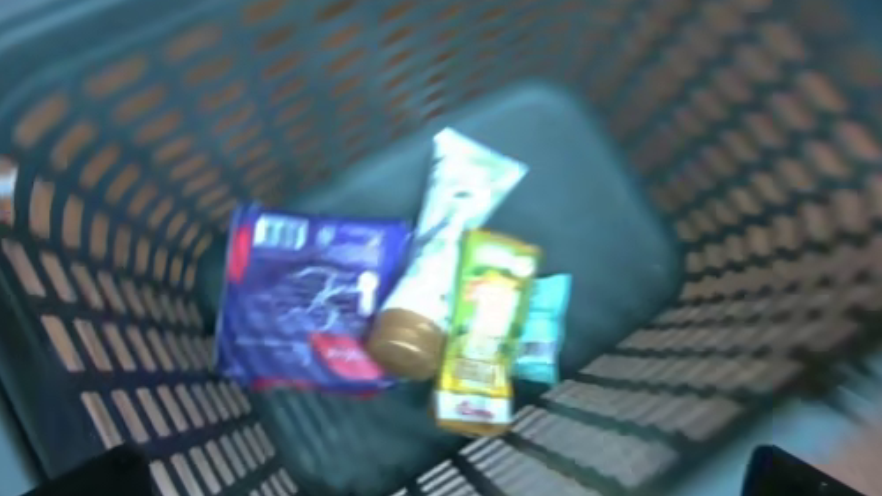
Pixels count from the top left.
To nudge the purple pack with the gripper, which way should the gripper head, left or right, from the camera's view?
Left
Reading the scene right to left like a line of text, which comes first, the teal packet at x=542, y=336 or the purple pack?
The teal packet
